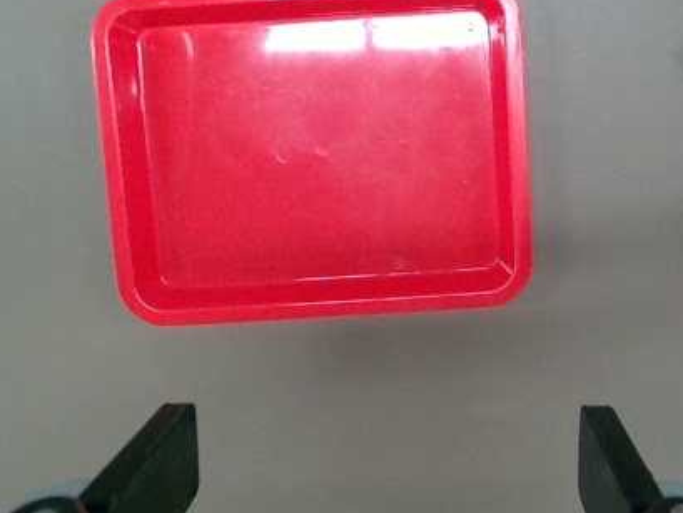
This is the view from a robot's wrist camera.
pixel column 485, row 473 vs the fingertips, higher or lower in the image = lower
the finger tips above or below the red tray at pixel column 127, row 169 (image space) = below
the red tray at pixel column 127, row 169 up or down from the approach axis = up
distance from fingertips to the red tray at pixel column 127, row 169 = 42.6 cm
